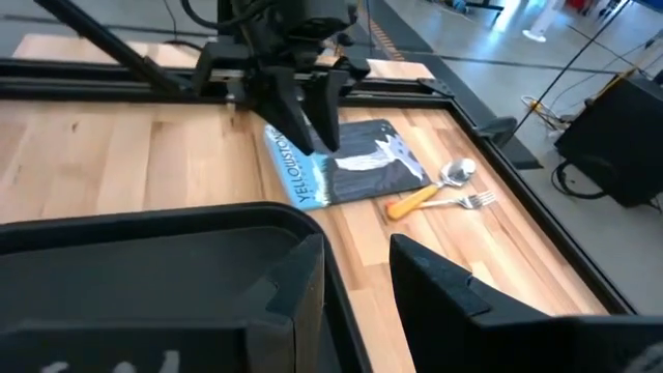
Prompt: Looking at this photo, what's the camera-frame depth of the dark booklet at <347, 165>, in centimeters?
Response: 47.5 cm

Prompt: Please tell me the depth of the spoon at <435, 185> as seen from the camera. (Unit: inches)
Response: 18.9 in

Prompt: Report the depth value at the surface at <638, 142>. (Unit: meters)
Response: 1.780 m

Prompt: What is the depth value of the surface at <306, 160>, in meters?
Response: 0.461 m

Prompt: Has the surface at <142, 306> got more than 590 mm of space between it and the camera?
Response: No

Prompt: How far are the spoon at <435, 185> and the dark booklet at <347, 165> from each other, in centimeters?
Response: 13.0 cm

